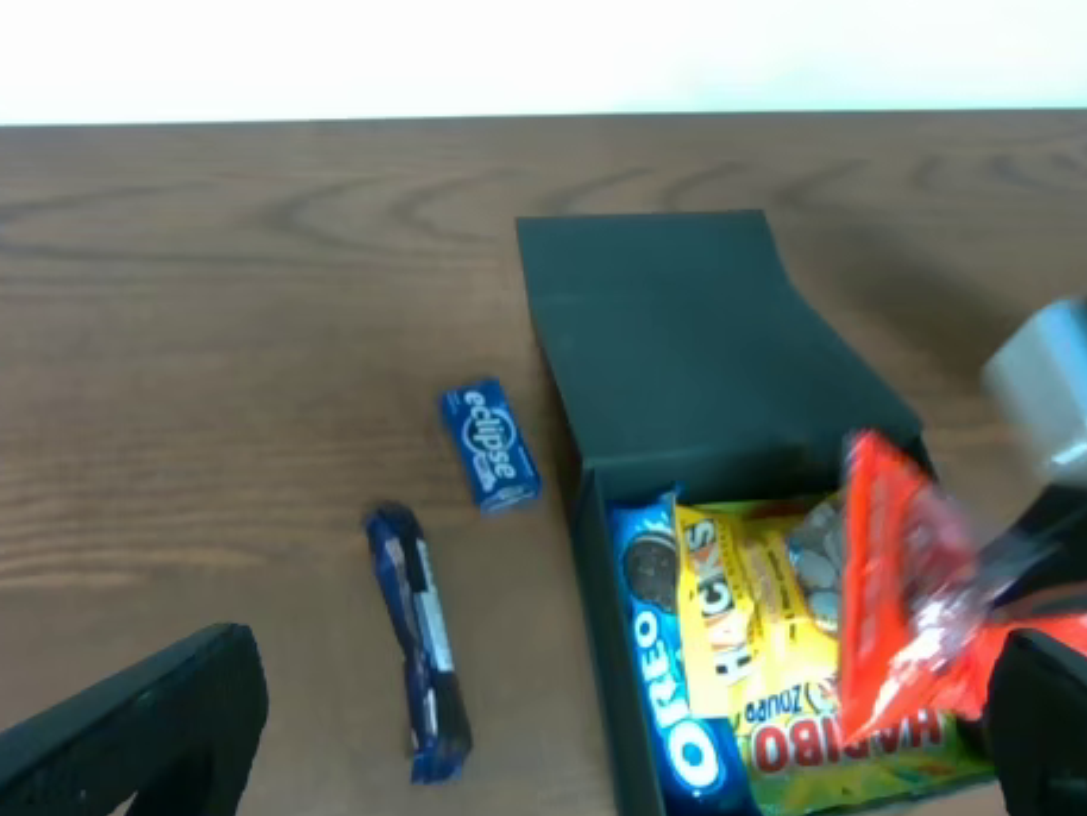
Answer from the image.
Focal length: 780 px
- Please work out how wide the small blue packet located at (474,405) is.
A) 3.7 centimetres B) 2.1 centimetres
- A) 3.7 centimetres
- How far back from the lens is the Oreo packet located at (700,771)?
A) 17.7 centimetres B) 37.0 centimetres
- B) 37.0 centimetres
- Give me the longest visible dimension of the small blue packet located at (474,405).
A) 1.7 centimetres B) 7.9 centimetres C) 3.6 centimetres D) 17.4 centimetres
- B) 7.9 centimetres
